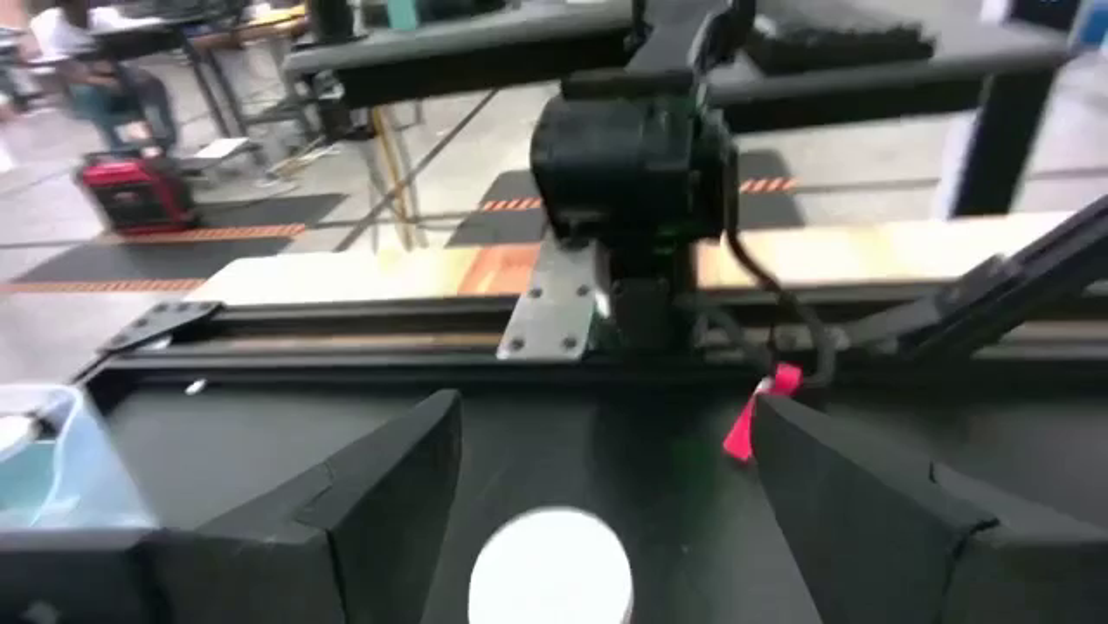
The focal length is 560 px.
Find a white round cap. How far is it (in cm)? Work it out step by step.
Position in the image: (551, 569)
Edges: (475, 565), (629, 565)
Apparent size = 629 - 475 = 154 px
Real size ≈ 4.3 cm
Depth = focal length × real size / apparent size = 560 × 4.3 / 154 = 15.6 cm
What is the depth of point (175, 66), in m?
3.809
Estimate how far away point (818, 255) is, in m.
0.390
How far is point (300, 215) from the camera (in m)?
2.958
